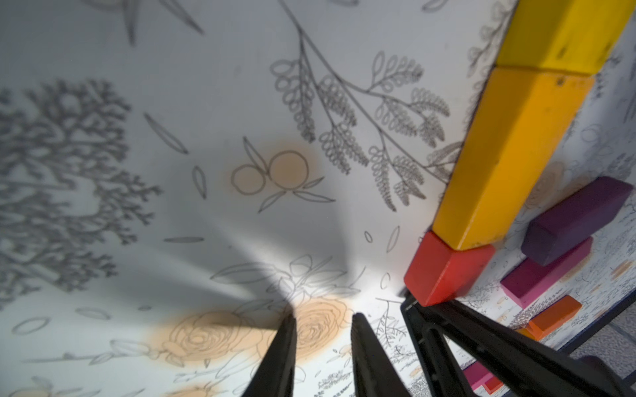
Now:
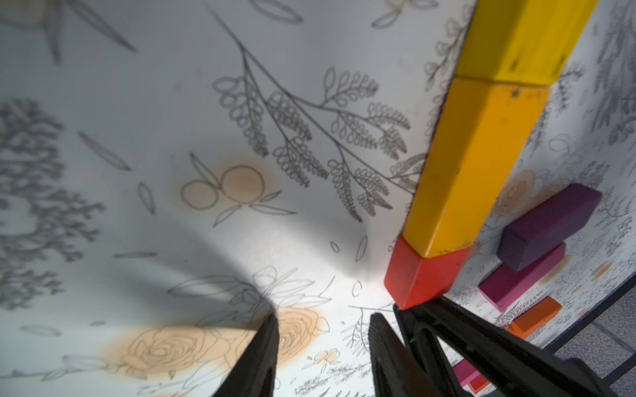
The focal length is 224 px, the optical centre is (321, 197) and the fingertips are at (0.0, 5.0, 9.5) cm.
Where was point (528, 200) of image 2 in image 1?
[555, 192]
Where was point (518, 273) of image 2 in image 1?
[544, 268]
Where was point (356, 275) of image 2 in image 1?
[386, 266]
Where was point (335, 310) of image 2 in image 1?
[363, 302]
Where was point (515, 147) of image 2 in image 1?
[554, 137]
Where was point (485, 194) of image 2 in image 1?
[521, 185]
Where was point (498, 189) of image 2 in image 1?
[534, 177]
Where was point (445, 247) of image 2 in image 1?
[477, 240]
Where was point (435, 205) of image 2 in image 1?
[470, 196]
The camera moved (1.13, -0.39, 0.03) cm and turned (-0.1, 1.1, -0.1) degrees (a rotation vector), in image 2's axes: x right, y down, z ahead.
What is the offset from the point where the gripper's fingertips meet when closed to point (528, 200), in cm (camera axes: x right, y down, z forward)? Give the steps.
Match in image 1: (555, 192)
Lens distortion: small
Without the rotation = (555, 192) rotated by (0.1, -1.1, 0.1) degrees = (546, 192)
Disparity in x = 546 − 528 = 18 px
Pixels from centre = 546 − 321 = 225 px
Depth = (focal length × move right − pixels from centre × move ahead) / disparity = (224 × 1.13 − 225 × 0.03) / 18 = (253.12 − 6.75) / 18 = 246.37 / 18 = 13.7 cm
Right of the camera = (x − centre x) × depth / focal length = (528 − 321) × 13.7 / 224 = 12.7 cm
Down from the camera = (y − centre y) × depth / focal length = (200 − 197) × 13.7 / 224 = 0.2 cm
From the fingertips = (right, down, depth) − fingertips = (12.7, 0.2, 13.7) − (0.0, 5.0, 9.5) = (12.7, -4.8, 4.2) cm
Between the fingers? no
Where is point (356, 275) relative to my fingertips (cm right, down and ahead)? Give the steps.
Match in image 1: (386, 266)
Lens distortion: small
Without the rotation = (386, 266) rotated by (0.1, -1.1, 0.1) degrees = (381, 265)
Disparity in x = 381 − 356 = 25 px
Pixels from centre = 381 − 321 = 60 px
Depth = (focal length × move right − pixels from centre × move ahead) / disparity = (224 × 1.13 − 60 × 0.03) / 25 = (253.12 − 1.8) / 25 = 251.32 / 25 = 10.1 cm
Right of the camera ≈ 1.6 cm
Down from the camera ≈ 3.2 cm
From the fingertips = (right, down, depth) − fingertips = (1.6, 3.2, 10.1) − (0.0, 5.0, 9.5) = (1.6, -1.8, 0.6) cm
Between the fingers? maybe
